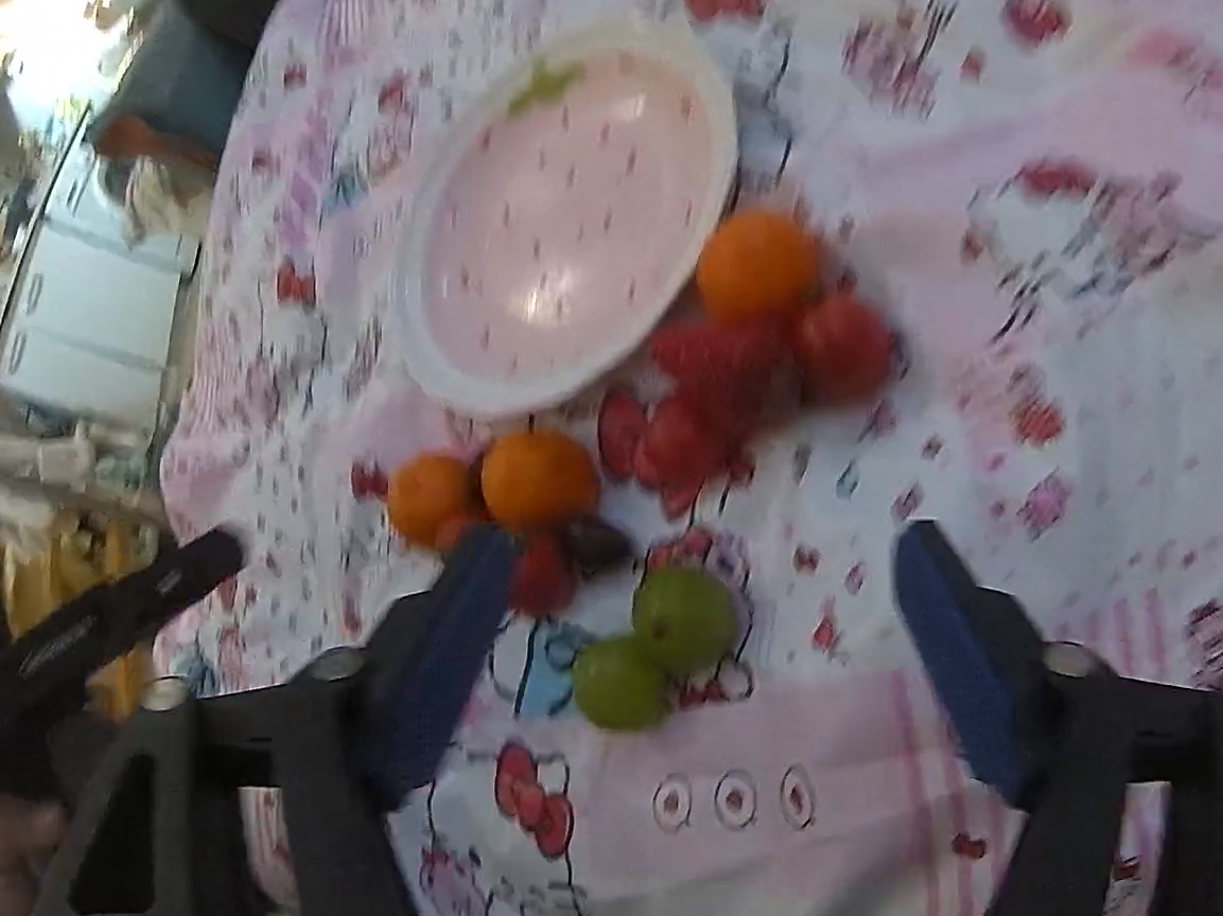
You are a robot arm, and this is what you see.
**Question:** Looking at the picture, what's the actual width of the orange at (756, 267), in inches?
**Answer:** 1.6 inches

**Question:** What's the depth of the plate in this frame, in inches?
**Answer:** 12.0 inches

